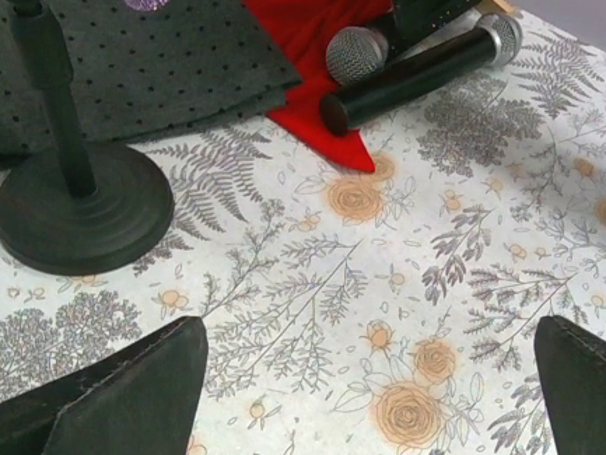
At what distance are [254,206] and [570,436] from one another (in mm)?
346

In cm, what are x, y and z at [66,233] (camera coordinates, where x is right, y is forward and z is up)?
(-14.6, 39.8, -0.4)

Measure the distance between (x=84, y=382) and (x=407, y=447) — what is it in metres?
0.274

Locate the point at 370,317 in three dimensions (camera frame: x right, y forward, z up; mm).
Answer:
(45, 391, -59)

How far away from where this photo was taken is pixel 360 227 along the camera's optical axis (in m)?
0.439

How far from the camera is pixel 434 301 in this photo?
0.403 metres

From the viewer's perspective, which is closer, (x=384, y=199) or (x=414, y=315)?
(x=414, y=315)

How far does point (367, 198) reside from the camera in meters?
0.459

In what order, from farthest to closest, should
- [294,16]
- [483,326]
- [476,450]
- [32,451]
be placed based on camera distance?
1. [294,16]
2. [483,326]
3. [476,450]
4. [32,451]

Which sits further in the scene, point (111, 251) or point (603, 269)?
point (603, 269)

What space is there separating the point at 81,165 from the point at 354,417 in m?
0.228

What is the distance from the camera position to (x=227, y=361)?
366 mm

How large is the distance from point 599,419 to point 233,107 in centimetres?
42.4

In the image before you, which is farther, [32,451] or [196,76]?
[196,76]

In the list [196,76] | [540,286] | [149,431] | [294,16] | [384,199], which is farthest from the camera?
[294,16]

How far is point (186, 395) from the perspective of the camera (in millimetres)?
136

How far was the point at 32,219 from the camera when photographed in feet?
1.319

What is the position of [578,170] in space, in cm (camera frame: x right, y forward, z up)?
(24.1, 50.0, 5.0)

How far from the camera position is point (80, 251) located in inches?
15.50

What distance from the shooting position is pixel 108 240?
400mm

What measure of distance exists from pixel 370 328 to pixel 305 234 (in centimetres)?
8.6

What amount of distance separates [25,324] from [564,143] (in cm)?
44.4

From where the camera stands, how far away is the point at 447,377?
0.367 metres
